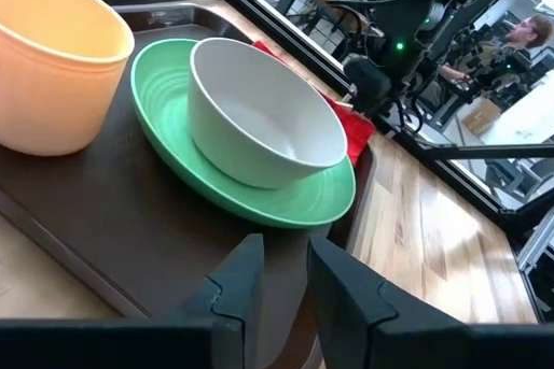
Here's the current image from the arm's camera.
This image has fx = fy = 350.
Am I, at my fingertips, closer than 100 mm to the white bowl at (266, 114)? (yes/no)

No

